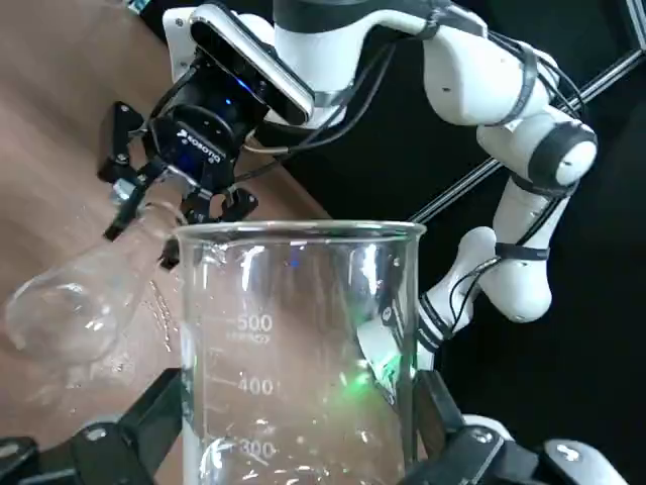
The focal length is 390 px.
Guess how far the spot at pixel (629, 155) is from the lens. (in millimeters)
approximately 1056 millimeters

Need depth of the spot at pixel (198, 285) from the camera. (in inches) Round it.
approximately 5 inches

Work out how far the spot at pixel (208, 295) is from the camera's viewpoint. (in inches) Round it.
approximately 5 inches

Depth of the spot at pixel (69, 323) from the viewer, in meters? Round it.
approximately 0.36 meters

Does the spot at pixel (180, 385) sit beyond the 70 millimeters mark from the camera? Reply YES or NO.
YES

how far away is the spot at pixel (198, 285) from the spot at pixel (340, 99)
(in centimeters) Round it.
approximately 29 centimeters

